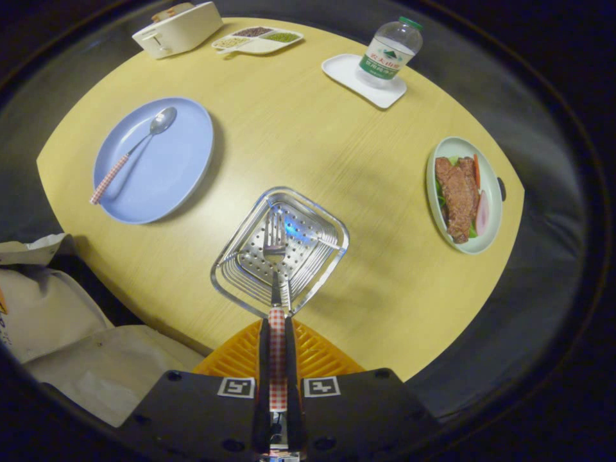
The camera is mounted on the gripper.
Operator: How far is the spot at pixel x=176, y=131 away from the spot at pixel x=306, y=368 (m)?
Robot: I'd say 0.336 m.
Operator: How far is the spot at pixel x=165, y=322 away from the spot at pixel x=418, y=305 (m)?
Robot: I'd say 0.414 m.
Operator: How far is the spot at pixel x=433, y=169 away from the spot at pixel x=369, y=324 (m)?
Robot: I'd say 0.269 m.
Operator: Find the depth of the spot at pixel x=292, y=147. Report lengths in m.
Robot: The depth is 0.254 m.
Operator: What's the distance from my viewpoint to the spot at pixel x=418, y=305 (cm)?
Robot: 28.5 cm.
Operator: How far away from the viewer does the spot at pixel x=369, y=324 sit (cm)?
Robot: I'd say 27.9 cm.
